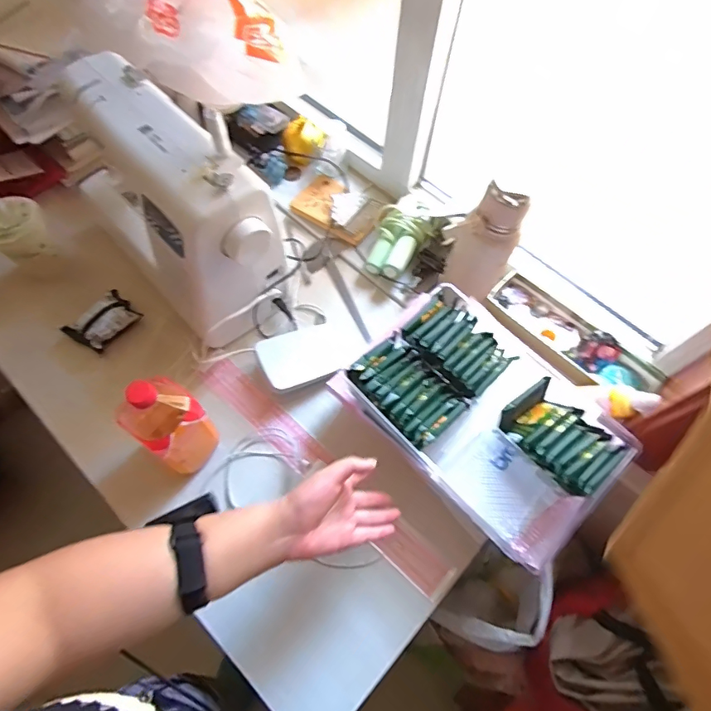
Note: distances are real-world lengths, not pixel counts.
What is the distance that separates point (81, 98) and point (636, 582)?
0.846 m

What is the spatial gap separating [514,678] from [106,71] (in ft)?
4.300

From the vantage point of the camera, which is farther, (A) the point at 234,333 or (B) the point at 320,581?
(A) the point at 234,333

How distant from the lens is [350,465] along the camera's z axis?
1.623 feet

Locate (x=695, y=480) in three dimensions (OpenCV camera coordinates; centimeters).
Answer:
(22.6, 8.3, 31.4)

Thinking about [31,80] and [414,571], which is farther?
[31,80]

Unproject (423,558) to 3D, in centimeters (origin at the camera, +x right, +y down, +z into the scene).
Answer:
(9.6, 28.7, 66.7)

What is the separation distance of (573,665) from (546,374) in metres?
0.524

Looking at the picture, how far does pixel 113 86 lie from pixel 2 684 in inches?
27.58

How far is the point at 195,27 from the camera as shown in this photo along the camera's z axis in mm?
812

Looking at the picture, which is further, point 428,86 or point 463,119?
point 463,119

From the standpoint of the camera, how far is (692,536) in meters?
0.315

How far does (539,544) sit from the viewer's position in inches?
21.70

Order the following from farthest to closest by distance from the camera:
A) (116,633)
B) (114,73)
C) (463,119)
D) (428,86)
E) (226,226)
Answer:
(463,119), (428,86), (114,73), (226,226), (116,633)

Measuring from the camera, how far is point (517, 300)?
85.1 cm

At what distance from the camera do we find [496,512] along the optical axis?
570 mm

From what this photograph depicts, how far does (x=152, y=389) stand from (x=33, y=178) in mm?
634

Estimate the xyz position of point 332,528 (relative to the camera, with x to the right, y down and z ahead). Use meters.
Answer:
(-0.024, 0.183, 0.501)

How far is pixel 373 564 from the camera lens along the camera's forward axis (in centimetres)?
64.9

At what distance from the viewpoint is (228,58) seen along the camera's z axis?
2.814 ft

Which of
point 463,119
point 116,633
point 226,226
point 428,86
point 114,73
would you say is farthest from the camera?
point 463,119

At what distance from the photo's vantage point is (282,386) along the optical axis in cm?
70.9

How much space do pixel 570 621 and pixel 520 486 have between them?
39.5cm
